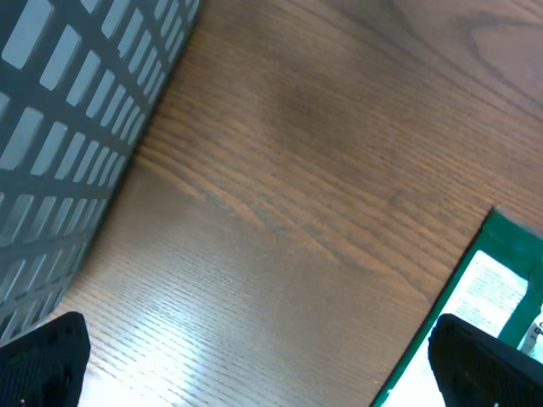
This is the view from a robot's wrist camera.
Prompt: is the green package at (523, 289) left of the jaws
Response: No.

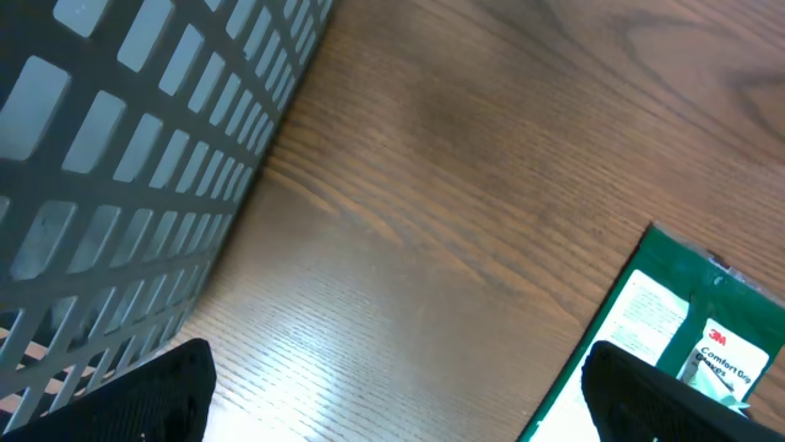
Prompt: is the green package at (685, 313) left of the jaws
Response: No.

